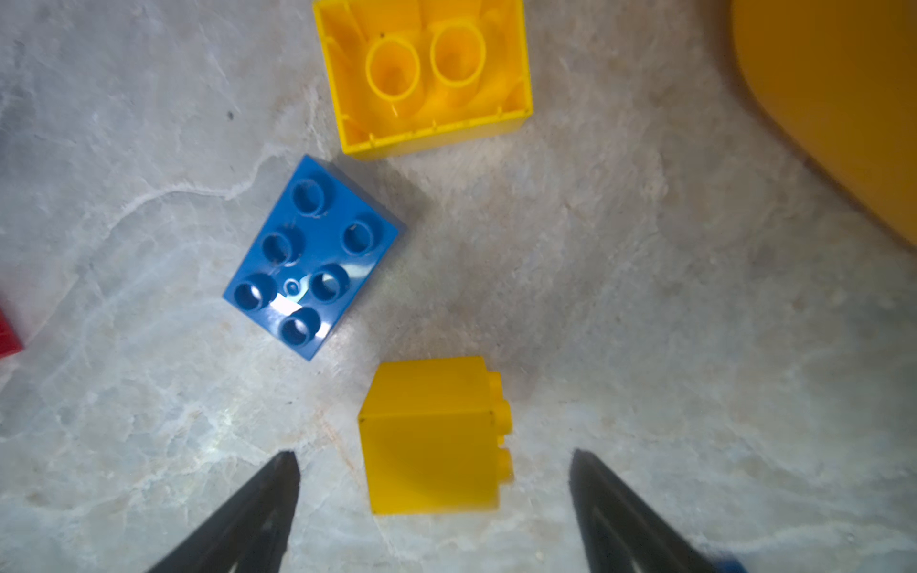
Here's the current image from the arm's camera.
1. Should the robot shift its gripper right or left to close the space between the gripper and the blue lego near (326, 237)?
A. left
B. right
A. left
2. robot gripper, avoid the yellow lego near (434, 414): which vertical image direction?
A. down
B. up
A. down
3. To get the blue lego near (326, 237) onto the yellow lego near (434, 414), is the required image direction down or up?
A. down
B. up
A. down
4. moving the gripper 4cm forward: do the fingertips end up past the blue lego near (326, 237)?
A. No
B. Yes
B. Yes
